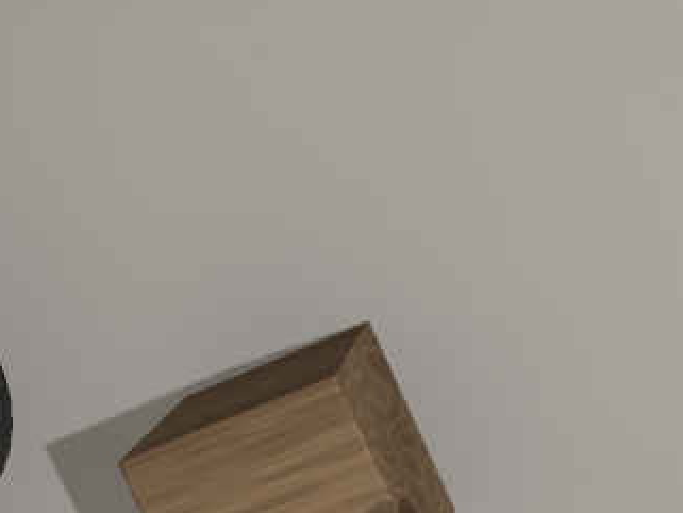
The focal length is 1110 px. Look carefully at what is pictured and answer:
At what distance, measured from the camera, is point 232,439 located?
172 millimetres

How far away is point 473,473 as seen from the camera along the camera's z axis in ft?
0.680

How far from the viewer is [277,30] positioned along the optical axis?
0.200 m

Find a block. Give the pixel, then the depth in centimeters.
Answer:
[294,501], 17.2 centimeters

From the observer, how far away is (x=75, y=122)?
209mm

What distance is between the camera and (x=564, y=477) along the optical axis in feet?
0.671

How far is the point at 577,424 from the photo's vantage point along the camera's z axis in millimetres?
203

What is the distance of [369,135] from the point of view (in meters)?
0.200

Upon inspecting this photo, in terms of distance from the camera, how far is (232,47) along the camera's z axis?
0.661 ft
